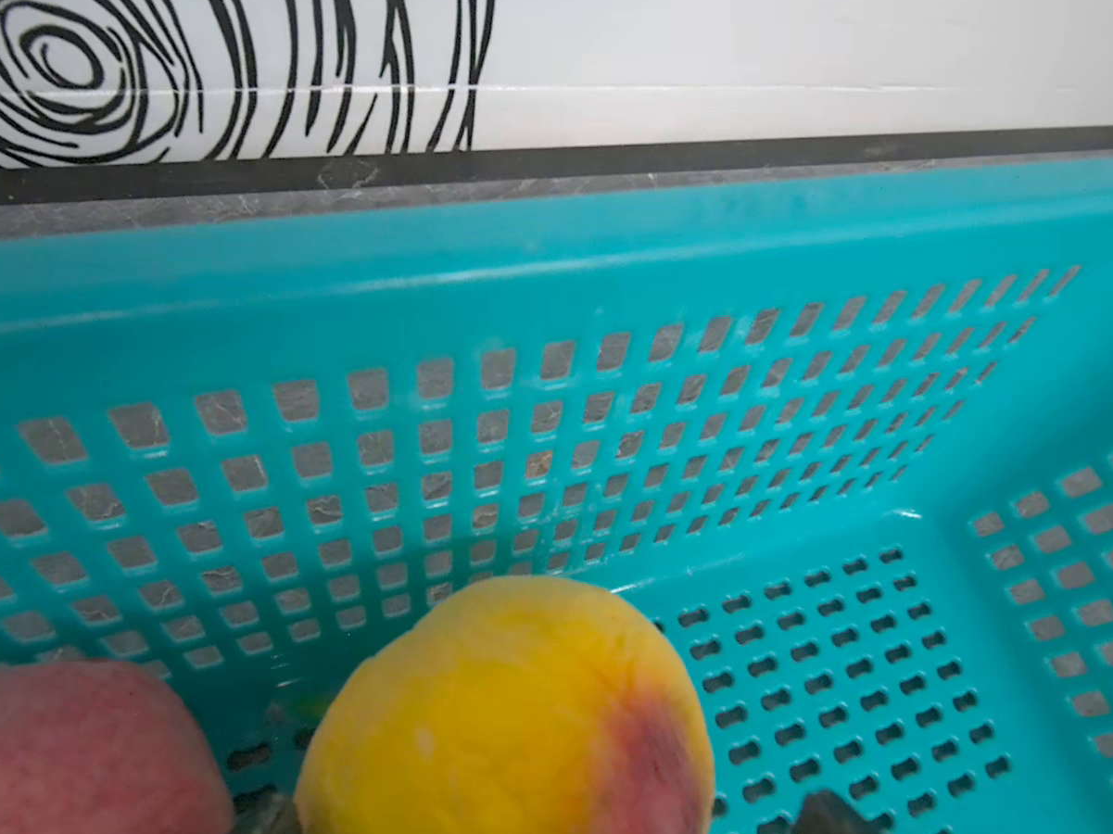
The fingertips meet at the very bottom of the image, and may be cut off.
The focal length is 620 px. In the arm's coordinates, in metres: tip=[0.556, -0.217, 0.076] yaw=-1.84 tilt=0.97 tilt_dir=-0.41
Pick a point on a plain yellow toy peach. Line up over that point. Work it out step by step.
Plain yellow toy peach: pixel (506, 783)
Going straight down, the gripper lands at: (546, 820)
Offset right in the image ~ -0.007 m
Offset up in the image ~ 0.004 m
Image right, in the arm's axes = (cos(yaw), sin(yaw)) = (cos(-1.84), sin(-1.84)) = (-0.266, -0.964)
Image up, in the arm's axes = (-sin(yaw), cos(yaw)) = (0.964, -0.266)
Move = offset right * image right + offset up * image up = -0.007 * (-0.266, -0.964) + 0.004 * (0.964, -0.266) = (0.006, 0.006) m
Target = tip + move = (0.556, -0.217) + (0.006, 0.006) = (0.562, -0.211) m
Distance to move = sqrt(0.006**2 + 0.006**2) = 0.008 m
Lined up before the move (within 0.02 m)? 0.008 < 0.02, so yes
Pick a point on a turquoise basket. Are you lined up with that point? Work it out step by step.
Turquoise basket: pixel (993, 448)
Going straight down, the gripper lands at: (546, 820)
Offset right in the image ~ 0.144 m
Offset up in the image ~ 0.094 m
Image right, in the arm's axes = (cos(yaw), sin(yaw)) = (cos(-1.84), sin(-1.84)) = (-0.266, -0.964)
Image up, in the arm's axes = (-sin(yaw), cos(yaw)) = (0.964, -0.266)
Move = offset right * image right + offset up * image up = 0.144 * (-0.266, -0.964) + 0.094 * (0.964, -0.266) = (0.052, -0.164) m
Target = tip + move = (0.556, -0.217) + (0.052, -0.164) = (0.608, -0.381) m
Distance to move = sqrt(0.052**2 + (-0.164)**2) = 0.172 m
Lined up (within 0.02 m)? 0.172 >= 0.02, so no
